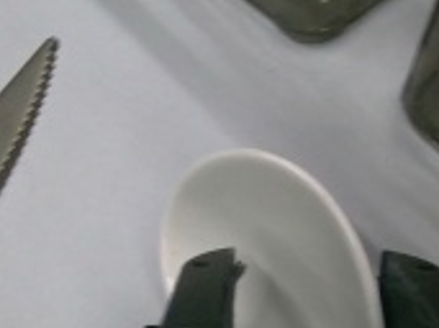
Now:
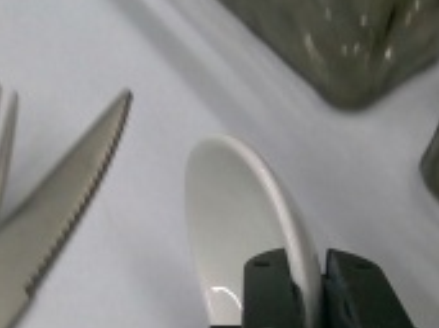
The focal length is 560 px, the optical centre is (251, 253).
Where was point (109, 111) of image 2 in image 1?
[30, 62]
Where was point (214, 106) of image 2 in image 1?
[155, 49]
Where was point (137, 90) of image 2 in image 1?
[65, 38]
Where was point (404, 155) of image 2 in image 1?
[382, 87]
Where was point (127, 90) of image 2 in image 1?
[52, 38]
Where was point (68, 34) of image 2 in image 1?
out of view
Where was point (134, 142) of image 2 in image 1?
[62, 97]
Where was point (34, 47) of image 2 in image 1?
out of view
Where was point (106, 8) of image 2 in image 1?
out of view
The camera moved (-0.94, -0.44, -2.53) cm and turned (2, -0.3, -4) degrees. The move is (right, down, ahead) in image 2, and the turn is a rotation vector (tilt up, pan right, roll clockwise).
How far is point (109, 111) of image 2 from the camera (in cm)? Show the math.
Same point in image 1: (30, 62)
Lens distortion: small
With the camera's turn undone = (30, 62) rotated by (-2, 0.3, 4) degrees = (49, 69)
Disparity in x = 49 - 109 = -60 px
Pixels from centre = 49 - 251 = -202 px
Depth = (focal length · move right - pixels from centre · move ahead) / disparity = (560 · (-0.94) - (-202) · (-2.53)) / (-60) = (-526.4 - 511.06) / (-60) = -1037.46 / (-60) = 17.3 cm
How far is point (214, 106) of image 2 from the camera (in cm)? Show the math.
Same point in image 1: (155, 49)
Lens distortion: small
With the camera's turn undone = (155, 49) rotated by (-2, 0.3, 4) degrees = (173, 65)
Disparity in x = 173 - 214 = -41 px
Pixels from centre = 173 - 251 = -78 px
Depth = (focal length · move right - pixels from centre · move ahead) / disparity = (560 · (-0.94) - (-78) · (-2.53)) / (-41) = (-526.4 - 197.34) / (-41) = -723.74 / (-41) = 17.7 cm
